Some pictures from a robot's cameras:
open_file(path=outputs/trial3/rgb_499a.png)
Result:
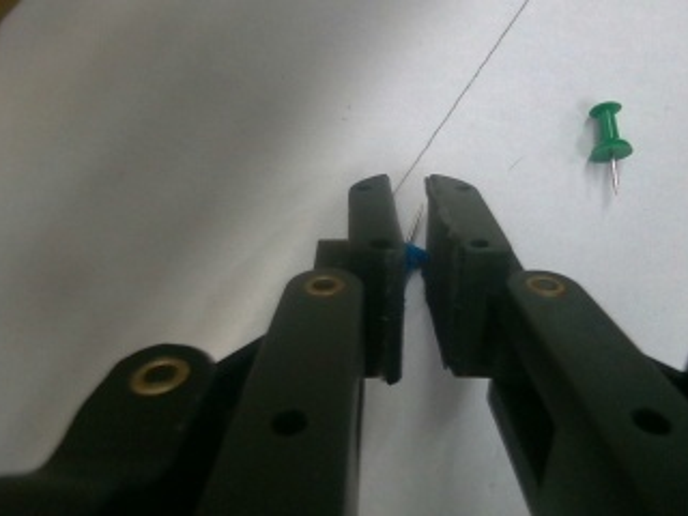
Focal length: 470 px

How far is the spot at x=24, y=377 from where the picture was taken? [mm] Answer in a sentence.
From the viewpoint of this photo, the spot at x=24, y=377 is 106 millimetres away.

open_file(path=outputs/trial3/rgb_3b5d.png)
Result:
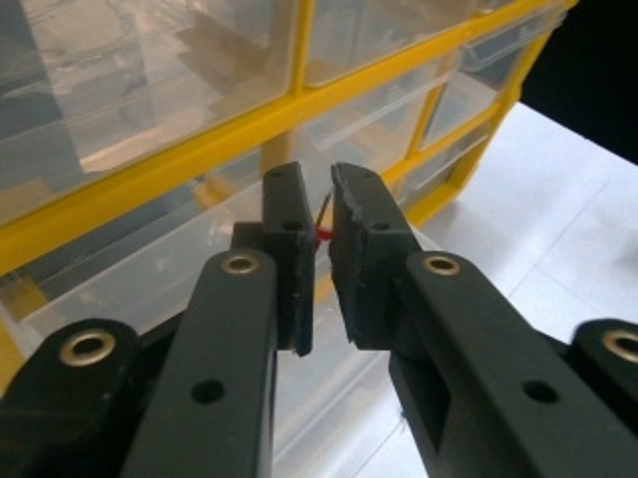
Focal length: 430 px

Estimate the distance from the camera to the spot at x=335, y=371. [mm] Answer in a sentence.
The spot at x=335, y=371 lies at roughly 323 millimetres from the camera.

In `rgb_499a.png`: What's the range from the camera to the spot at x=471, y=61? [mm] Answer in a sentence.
The camera sees the spot at x=471, y=61 at a depth of 115 millimetres.

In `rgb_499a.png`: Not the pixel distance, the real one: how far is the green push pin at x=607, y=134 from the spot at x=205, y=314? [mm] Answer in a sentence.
The Euclidean distance from the green push pin at x=607, y=134 to the spot at x=205, y=314 measures 103 millimetres.

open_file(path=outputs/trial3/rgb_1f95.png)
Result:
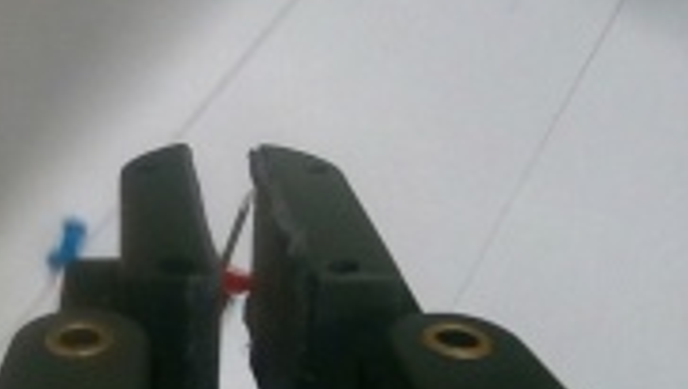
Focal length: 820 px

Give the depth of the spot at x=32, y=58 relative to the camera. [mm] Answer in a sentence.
Along the camera's viewing axis, the spot at x=32, y=58 is 237 millimetres out.

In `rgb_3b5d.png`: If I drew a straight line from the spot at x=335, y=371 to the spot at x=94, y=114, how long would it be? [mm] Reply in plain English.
Straight-line distance, the spot at x=335, y=371 to the spot at x=94, y=114: 259 millimetres.

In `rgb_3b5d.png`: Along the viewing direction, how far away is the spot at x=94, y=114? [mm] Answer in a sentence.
Looking through the camera, the spot at x=94, y=114 is about 113 millimetres away.

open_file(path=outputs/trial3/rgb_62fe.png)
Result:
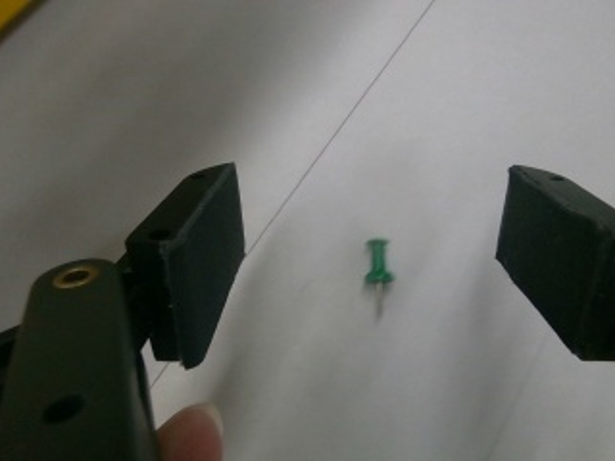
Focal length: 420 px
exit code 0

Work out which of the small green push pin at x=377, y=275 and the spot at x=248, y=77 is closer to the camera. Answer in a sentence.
The nearer to the camera, of the small green push pin at x=377, y=275 and the spot at x=248, y=77, is the small green push pin at x=377, y=275.

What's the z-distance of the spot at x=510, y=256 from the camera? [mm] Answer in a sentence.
From where the picture was taken, the spot at x=510, y=256 is about 105 millimetres away.

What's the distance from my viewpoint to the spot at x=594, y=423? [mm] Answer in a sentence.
In this image, the depth of the spot at x=594, y=423 is roughly 117 millimetres.

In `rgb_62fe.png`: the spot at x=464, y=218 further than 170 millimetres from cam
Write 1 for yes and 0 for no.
0

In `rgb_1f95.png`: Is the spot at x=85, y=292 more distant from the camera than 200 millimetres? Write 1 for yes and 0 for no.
0

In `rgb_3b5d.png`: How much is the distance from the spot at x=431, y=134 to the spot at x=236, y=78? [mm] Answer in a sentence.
The real-world distance between the spot at x=431, y=134 and the spot at x=236, y=78 is approximately 192 millimetres.

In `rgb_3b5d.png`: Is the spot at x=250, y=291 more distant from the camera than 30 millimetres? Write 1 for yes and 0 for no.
1

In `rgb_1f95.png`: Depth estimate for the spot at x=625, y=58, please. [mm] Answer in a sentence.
The depth at the spot at x=625, y=58 is 316 millimetres.

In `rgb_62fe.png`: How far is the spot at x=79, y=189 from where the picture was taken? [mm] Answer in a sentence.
Relative to the camera, the spot at x=79, y=189 sits at a depth of 135 millimetres.

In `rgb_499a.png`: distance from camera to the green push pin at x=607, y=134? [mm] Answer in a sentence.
From the lens, the green push pin at x=607, y=134 is about 106 millimetres away.

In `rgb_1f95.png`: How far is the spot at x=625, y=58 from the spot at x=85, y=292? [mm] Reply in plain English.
Straight-line distance, the spot at x=625, y=58 to the spot at x=85, y=292: 264 millimetres.

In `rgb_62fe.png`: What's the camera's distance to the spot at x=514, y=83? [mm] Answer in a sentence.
The depth of the spot at x=514, y=83 is 145 millimetres.

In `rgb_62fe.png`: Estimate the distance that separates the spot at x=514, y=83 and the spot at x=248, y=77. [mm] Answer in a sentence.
The distance separating the spot at x=514, y=83 and the spot at x=248, y=77 is roughly 95 millimetres.

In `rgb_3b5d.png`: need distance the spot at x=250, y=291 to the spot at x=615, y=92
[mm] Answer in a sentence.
As the crow flies, the spot at x=250, y=291 to the spot at x=615, y=92 is 980 millimetres.

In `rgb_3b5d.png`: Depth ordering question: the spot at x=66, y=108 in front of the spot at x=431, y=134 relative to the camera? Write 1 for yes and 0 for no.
1

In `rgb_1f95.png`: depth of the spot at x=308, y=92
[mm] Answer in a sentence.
Looking through the camera, the spot at x=308, y=92 is about 263 millimetres away.

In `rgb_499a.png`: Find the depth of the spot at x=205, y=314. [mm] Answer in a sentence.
Seen from the camera, the spot at x=205, y=314 lies at a depth of 107 millimetres.

